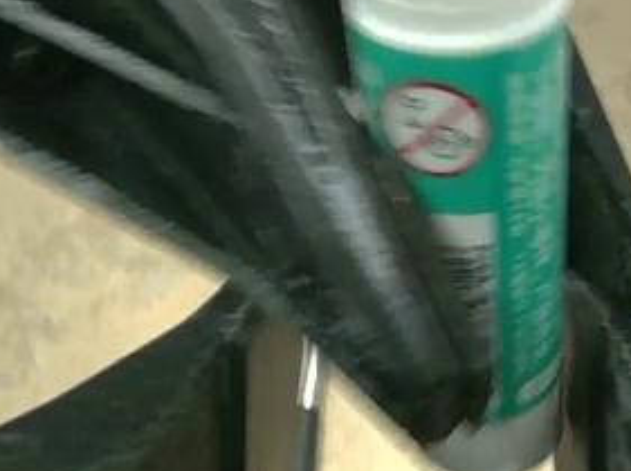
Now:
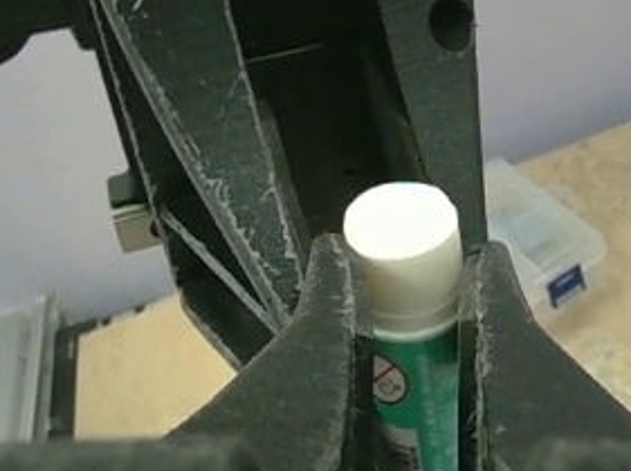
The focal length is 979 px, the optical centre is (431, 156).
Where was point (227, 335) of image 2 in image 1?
moved
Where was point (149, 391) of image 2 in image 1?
out of view
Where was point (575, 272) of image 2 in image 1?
hidden
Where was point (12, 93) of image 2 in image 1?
out of view
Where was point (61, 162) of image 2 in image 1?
out of view
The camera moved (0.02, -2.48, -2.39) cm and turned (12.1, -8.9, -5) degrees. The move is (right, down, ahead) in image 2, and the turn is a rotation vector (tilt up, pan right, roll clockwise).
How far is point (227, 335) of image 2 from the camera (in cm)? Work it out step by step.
Same point in image 1: it moved, so can't triangulate
Depth by eye ≈ 19.1 cm
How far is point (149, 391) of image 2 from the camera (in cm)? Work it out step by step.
Same point in image 1: out of view, so can't triangulate
Depth by eye ≈ 71.9 cm
